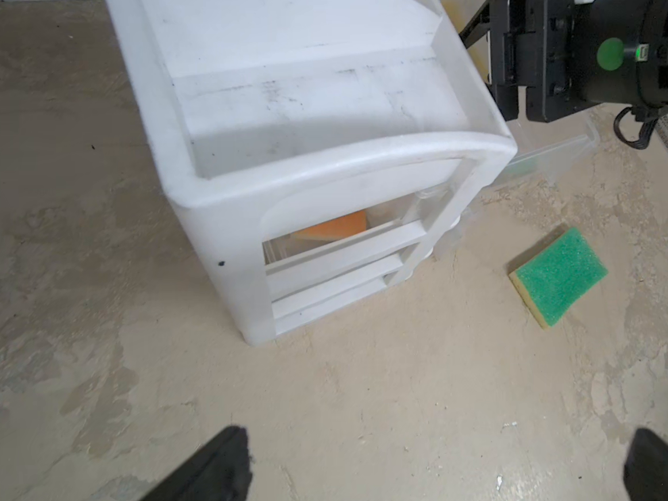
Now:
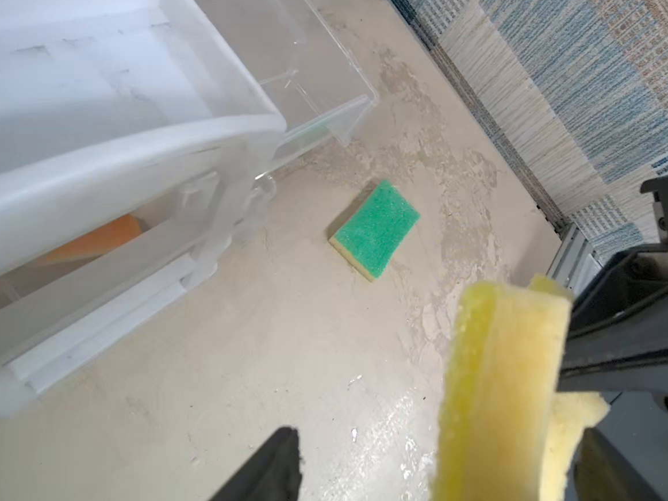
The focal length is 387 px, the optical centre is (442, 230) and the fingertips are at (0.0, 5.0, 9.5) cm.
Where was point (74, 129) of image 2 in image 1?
[365, 129]
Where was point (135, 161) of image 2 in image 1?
[408, 156]
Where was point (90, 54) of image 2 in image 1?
[380, 78]
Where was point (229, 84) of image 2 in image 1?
[473, 109]
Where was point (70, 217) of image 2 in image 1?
[353, 194]
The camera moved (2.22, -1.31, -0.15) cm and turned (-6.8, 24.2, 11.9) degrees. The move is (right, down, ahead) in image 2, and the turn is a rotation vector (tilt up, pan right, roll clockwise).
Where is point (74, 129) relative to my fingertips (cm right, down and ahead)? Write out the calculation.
In image 1: (365, 129)
Lens distortion: small, but non-square pixels can throw off triangulation
Depth by eye ≈ 16.8 cm
Right of the camera ≈ -16.0 cm
Down from the camera ≈ -4.1 cm
From the fingertips = (right, down, depth) - fingertips = (-16.0, -4.1, 16.8) - (0.0, 5.0, 9.5) = (-16.0, -9.1, 7.3) cm
If I closed now, would that point be between the fingertips? no
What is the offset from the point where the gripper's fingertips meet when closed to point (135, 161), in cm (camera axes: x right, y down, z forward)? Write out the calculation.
In image 1: (408, 156)
Lens distortion: small
Corrected for the turn = (408, 156) rotated by (6.8, -24.2, -11.9) degrees = (198, 121)
Disparity in x = 198 - 135 = 63 px
Pixels from centre = 198 - 442 = -244 px
Depth = (focal length · move right - pixels from centre · move ahead) / disparity = (387 · 2.22 - (-244) · (-0.15)) / 63 = (859.14 - 36.6) / 63 = 822.54 / 63 = 13.1 cm
Right of the camera ≈ -10.4 cm
Down from the camera ≈ -2.1 cm
From the fingertips = (right, down, depth) - fingertips = (-10.4, -2.1, 13.1) - (0.0, 5.0, 9.5) = (-10.4, -7.1, 3.6) cm
If I closed now, would that point be between the fingertips? no
